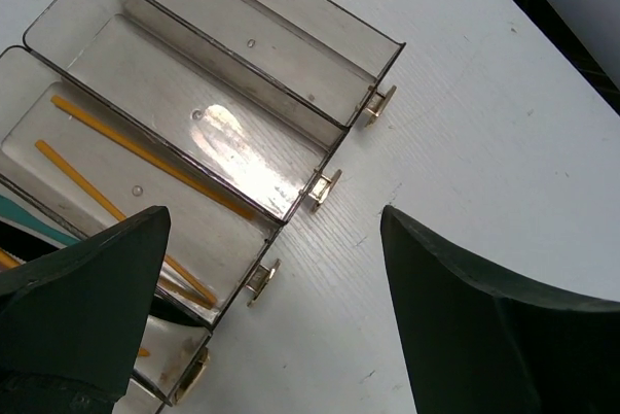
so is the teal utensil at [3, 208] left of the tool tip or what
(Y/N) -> Y
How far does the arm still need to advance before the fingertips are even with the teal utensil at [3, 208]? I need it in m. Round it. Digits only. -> 0.09
